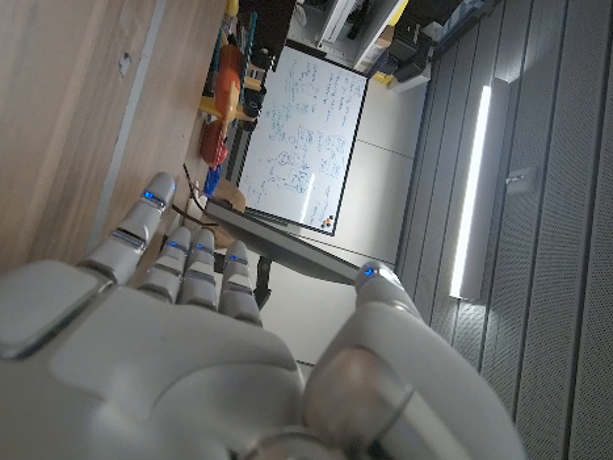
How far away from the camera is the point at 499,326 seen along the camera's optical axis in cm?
164.8

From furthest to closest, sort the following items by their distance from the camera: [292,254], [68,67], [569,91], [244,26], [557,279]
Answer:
[569,91], [557,279], [244,26], [292,254], [68,67]

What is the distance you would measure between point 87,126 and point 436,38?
284.6 centimetres

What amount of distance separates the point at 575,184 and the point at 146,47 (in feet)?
6.052

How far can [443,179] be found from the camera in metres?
2.285

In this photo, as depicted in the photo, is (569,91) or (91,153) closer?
(91,153)

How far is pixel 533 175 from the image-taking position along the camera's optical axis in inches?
67.15

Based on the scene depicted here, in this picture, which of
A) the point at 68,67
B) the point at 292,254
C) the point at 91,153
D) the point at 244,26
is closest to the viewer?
the point at 68,67

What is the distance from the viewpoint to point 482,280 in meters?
1.799

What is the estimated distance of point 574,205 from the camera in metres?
1.507

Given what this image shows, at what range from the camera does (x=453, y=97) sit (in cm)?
243.3

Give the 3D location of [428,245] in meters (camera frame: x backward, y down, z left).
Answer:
(-2.238, 0.103, -0.834)

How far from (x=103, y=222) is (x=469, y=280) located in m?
1.896

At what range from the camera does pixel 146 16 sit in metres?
0.214

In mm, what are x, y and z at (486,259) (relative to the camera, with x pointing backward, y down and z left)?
(-1816, 156, -974)

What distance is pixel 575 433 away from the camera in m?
1.279

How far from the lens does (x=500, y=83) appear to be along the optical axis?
6.395 feet

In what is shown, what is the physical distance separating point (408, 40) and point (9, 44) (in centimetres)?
254.0

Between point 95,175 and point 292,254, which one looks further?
point 292,254

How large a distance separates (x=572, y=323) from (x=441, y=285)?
68.5 cm

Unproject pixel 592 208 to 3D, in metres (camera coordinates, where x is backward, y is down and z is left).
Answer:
(-1.441, -0.080, -1.167)

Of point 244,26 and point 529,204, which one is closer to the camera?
point 244,26

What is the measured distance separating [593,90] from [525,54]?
0.531 metres
